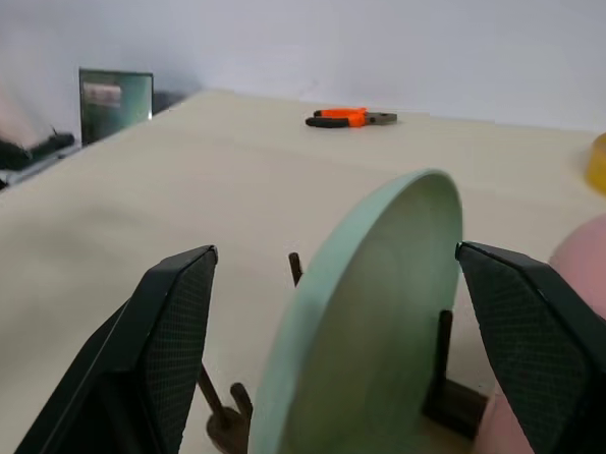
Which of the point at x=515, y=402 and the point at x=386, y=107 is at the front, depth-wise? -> Closer: the point at x=515, y=402
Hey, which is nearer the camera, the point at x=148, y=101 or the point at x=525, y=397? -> The point at x=525, y=397, it seems.
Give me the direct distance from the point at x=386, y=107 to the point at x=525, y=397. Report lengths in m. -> approx 0.652 m
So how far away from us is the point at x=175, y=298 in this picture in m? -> Maybe 0.074 m.
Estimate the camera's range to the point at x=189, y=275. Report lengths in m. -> It's 0.083 m away.
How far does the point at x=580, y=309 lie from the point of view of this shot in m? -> Roughly 0.069 m.
